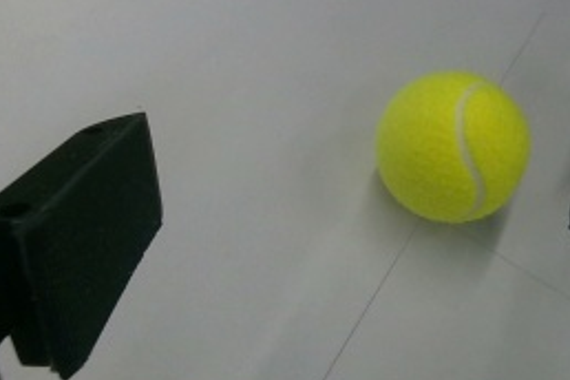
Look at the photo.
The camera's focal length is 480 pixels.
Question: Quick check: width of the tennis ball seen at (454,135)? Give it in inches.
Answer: 2.4 in

